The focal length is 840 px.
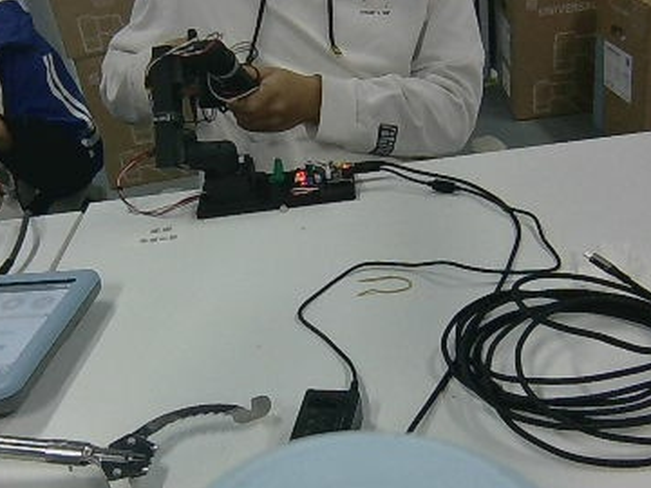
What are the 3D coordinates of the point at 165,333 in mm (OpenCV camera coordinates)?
(-158, 88, 822)

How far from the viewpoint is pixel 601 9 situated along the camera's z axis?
267.4 centimetres

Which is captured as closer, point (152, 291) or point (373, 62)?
point (152, 291)

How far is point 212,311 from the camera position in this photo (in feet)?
2.778

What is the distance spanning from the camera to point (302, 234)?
96.3 cm

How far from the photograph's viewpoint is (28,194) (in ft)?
4.467

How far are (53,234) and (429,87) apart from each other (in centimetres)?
61.5

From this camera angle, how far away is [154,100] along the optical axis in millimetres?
1063

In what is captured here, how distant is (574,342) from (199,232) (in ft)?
1.533

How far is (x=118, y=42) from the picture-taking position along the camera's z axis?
1438 millimetres

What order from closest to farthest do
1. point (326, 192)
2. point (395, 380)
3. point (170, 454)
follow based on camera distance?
point (170, 454) → point (395, 380) → point (326, 192)

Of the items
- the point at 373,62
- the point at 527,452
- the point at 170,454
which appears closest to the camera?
the point at 527,452

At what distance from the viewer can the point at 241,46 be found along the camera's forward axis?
132.4cm

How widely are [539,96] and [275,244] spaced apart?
219.5cm

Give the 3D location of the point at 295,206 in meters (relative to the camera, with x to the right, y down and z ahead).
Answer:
(-0.037, -0.045, 1.024)

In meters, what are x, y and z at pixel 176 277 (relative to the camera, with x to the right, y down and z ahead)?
(-0.163, 0.037, 0.914)

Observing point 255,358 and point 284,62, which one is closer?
point 255,358

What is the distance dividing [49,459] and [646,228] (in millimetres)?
617

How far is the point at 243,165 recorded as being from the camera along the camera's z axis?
1037 mm

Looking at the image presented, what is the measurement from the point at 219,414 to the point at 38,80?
0.903 meters

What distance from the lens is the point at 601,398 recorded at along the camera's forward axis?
2.114 feet

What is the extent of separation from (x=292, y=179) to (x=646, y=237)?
0.420 m
